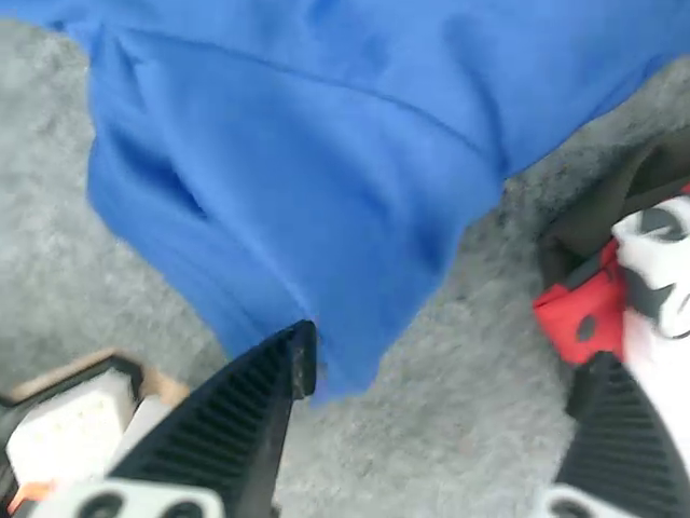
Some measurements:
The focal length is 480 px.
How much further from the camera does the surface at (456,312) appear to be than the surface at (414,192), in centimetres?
2.9
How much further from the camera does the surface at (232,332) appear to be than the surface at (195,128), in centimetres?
3.6
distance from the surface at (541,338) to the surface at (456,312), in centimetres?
4.3
